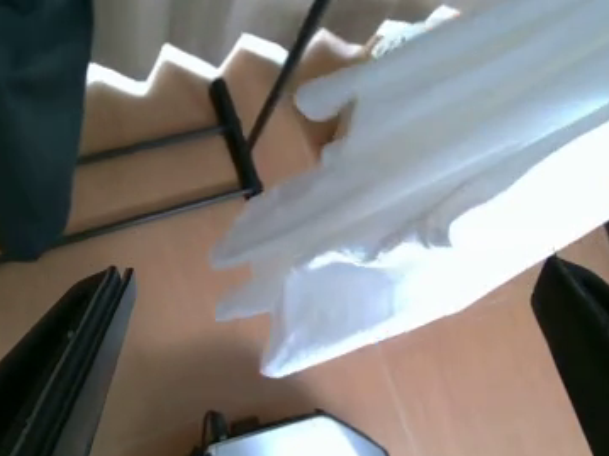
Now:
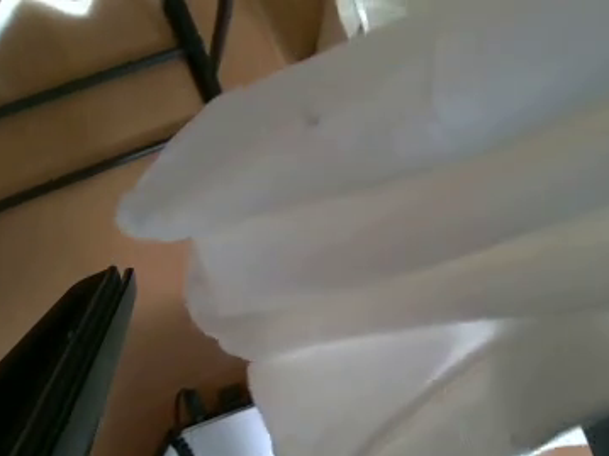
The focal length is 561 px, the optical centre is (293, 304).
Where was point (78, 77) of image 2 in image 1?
[132, 143]
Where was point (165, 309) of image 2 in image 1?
[189, 347]
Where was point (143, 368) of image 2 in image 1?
[165, 399]
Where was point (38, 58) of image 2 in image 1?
[100, 125]
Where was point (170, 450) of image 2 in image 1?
out of view
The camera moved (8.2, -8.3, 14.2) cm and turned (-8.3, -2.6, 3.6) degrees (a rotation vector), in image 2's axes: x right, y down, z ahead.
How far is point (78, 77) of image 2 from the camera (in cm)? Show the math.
In image 1: (132, 143)
Lens distortion: small
Without the rotation = (132, 143) rotated by (8.3, 2.6, -3.6) degrees = (139, 64)
Disparity in x = 139 − 78 = 61 px
Pixels from centre = 139 − 293 = -154 px
Depth = (focal length × move right − pixels from centre × move ahead) ÷ disparity = (561 × 8.2 − (-154) × 14.2) ÷ 61 = (4600.2 − (-2186.8)) ÷ 61 = 6787 ÷ 61 = 111.3 cm
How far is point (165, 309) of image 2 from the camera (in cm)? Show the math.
In image 1: (189, 347)
Lens distortion: small
Without the rotation = (189, 347) rotated by (8.3, 2.6, -3.6) degrees = (216, 271)
Disparity in x = 216 − 165 = 51 px
Pixels from centre = 216 − 293 = -77 px
Depth = (focal length × move right − pixels from centre × move ahead) ÷ disparity = (561 × 8.2 − (-77) × 14.2) ÷ 51 = (4600.2 − (-1093.4)) ÷ 51 = 5693.6 ÷ 51 = 111.6 cm
